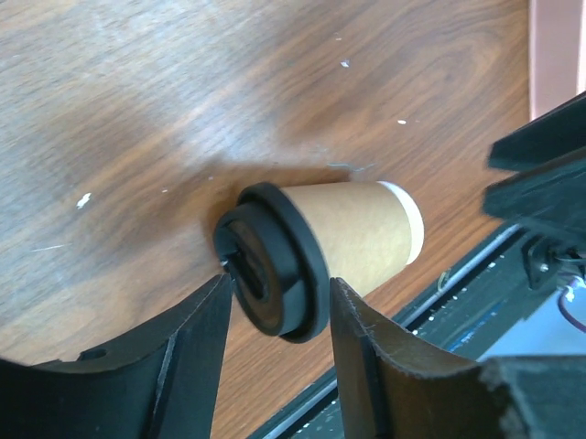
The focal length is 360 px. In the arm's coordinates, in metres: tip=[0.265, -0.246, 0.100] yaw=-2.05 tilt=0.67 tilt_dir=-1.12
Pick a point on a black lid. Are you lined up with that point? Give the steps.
Black lid: at (267, 247)
Where the gripper would land if lowered straight down: (262, 262)
Offset right in the picture ≈ 0.003 m
Offset up in the picture ≈ 0.007 m
Picture right, in the arm's axes = (cos(yaw), sin(yaw)) = (cos(-2.05), sin(-2.05)) = (-0.461, -0.887)
Picture up, in the arm's axes = (-sin(yaw), cos(yaw)) = (0.887, -0.461)
Move = offset right × picture right + offset up × picture up = 0.003 × (-0.461, -0.887) + 0.007 × (0.887, -0.461) = (0.005, -0.006) m
New position = tip + move = (0.265, -0.246) + (0.005, -0.006) = (0.270, -0.252) m
Length of the move = √(0.005² + (-0.006)²) = 0.008 m
Lined up (within 0.02 m)? 0.008 < 0.02, so yes
